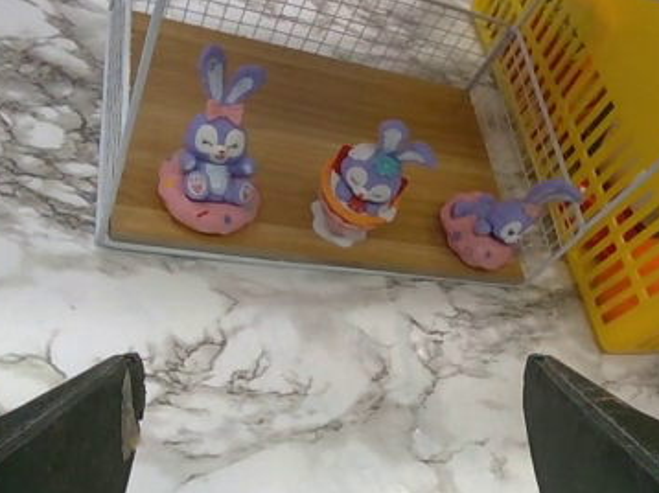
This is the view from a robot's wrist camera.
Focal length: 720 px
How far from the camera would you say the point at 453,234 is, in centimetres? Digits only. 49.8
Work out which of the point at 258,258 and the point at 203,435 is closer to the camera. point at 203,435
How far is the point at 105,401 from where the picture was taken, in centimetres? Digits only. 13.1
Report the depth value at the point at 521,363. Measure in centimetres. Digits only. 49.5
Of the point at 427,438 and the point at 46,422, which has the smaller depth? point at 46,422
